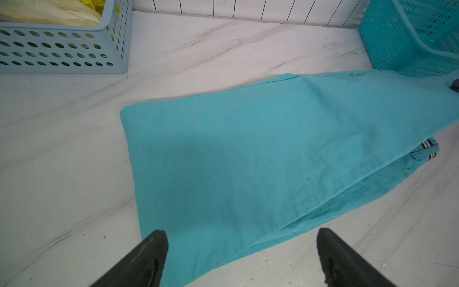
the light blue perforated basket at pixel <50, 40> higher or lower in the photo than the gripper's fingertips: higher
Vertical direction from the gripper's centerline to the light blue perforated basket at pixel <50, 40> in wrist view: up
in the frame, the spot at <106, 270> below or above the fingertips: below
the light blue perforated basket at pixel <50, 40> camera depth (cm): 21.8
